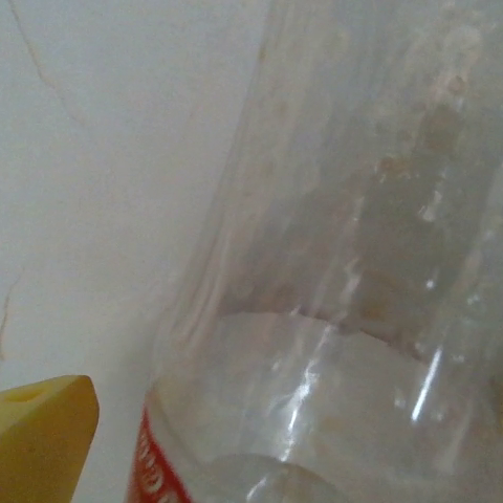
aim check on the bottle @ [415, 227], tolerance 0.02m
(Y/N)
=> N
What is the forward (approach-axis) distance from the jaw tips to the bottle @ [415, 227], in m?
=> ~0.014m
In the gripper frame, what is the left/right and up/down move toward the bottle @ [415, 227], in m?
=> 0.025m right, 0.036m up
